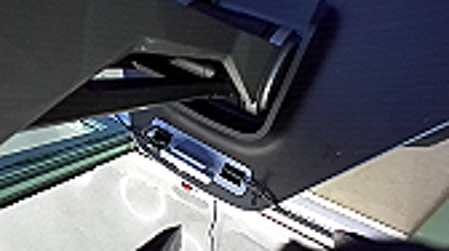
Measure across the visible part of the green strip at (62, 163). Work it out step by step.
Real size ≈ 11.7 cm
Opposite edges: (54, 143), (69, 178)
Apparent size = sqrt((69 - 54)^2 + (178 - 143)^2) = 38 px
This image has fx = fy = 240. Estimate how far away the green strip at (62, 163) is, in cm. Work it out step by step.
Distance from the camera = focal length * real size / apparent size = 240 * 11.7 / 38 = 73.9 cm
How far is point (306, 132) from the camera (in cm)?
34.6
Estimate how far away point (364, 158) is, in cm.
32.5
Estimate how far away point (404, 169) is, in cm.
52.9
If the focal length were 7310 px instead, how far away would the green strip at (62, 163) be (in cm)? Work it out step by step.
Distance from the camera = focal length * real size / apparent size = 7310 * 11.7 / 38 = 2250.7 cm
